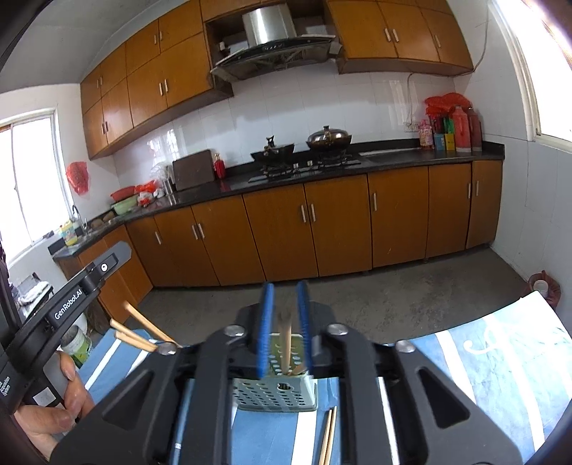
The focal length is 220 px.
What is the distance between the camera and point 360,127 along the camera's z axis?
1.58 metres

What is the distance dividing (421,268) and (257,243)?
1.20 metres

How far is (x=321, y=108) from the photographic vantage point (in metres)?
1.56

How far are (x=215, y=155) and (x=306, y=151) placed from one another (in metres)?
0.81

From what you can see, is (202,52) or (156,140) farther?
(156,140)

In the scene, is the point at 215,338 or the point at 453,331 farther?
the point at 453,331

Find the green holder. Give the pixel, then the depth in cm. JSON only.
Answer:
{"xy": [275, 392], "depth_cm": 23.1}

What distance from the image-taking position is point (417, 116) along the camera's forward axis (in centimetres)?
145.4

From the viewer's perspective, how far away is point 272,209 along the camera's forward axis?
1355 mm

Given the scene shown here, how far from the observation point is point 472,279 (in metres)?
1.10

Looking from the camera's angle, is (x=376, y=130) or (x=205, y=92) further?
(x=376, y=130)

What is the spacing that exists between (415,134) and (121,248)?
204.4cm

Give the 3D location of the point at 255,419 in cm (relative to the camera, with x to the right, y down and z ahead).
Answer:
(-4.9, 30.3, 25.9)

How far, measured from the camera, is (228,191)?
4.412 feet

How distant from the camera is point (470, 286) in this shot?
41.50 inches

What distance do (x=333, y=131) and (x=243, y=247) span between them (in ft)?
3.23

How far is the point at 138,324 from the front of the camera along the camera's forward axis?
134.7cm

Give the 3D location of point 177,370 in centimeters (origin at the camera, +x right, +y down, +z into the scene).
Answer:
(-3.6, 4.6, 5.7)
